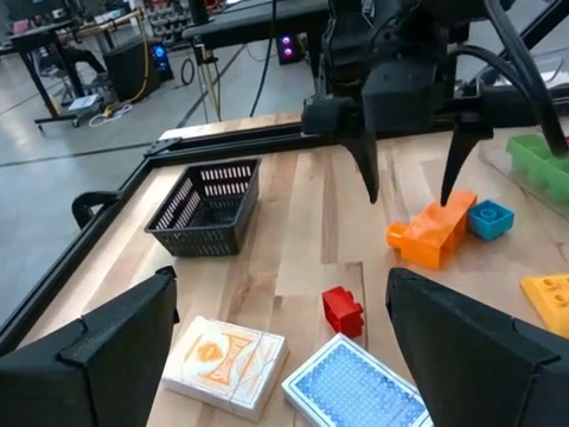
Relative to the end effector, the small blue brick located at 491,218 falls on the right.
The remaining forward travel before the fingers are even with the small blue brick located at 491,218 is 9.9 inches.
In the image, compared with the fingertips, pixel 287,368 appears lower.
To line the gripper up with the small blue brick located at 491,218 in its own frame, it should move 8.8 inches right and 2.9 inches down.
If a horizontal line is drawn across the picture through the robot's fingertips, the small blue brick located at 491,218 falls above it.
